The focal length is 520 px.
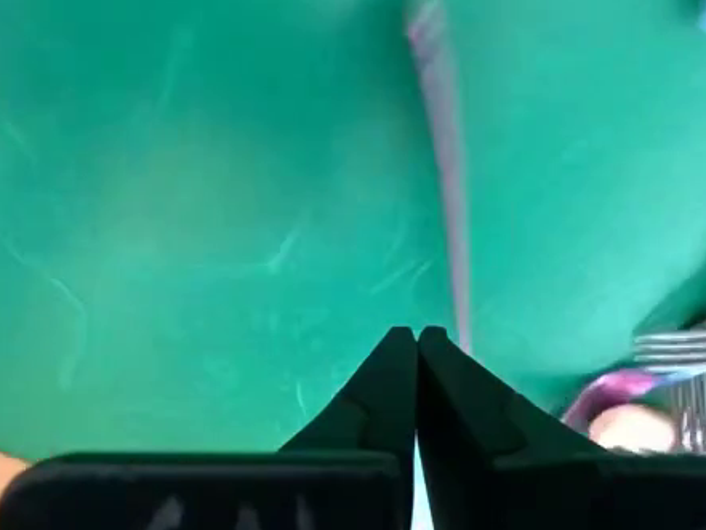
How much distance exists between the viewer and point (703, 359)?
8.19 inches

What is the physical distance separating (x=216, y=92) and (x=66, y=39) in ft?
0.10

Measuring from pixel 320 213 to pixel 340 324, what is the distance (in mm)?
41

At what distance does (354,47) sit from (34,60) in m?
0.07

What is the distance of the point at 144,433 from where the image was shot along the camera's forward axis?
0.17 meters

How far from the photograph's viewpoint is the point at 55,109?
0.11 metres

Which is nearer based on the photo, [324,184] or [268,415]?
[324,184]

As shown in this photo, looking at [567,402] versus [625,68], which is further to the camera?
[567,402]

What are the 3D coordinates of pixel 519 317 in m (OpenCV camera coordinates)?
(0.059, 0.019, 0.183)

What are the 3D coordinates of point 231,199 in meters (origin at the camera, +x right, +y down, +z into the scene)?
(-0.031, -0.017, 0.132)

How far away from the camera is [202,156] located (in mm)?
124

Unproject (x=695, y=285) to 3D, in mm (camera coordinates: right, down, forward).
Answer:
(132, 8, 196)

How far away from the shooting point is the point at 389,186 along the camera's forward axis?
14.1 cm

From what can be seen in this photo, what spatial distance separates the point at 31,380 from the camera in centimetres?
14.9

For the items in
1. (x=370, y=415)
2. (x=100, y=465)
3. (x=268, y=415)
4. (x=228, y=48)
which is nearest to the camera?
(x=100, y=465)

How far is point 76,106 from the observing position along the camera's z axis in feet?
0.37

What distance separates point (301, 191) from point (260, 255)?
2.2 cm

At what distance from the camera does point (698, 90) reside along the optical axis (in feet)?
0.48

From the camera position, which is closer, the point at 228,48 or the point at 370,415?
the point at 370,415

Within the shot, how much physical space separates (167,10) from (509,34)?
0.259 ft

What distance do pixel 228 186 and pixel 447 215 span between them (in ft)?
0.20

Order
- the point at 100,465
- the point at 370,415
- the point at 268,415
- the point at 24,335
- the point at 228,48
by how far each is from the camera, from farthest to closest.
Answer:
the point at 268,415 → the point at 24,335 → the point at 228,48 → the point at 370,415 → the point at 100,465

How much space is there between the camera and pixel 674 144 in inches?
6.14
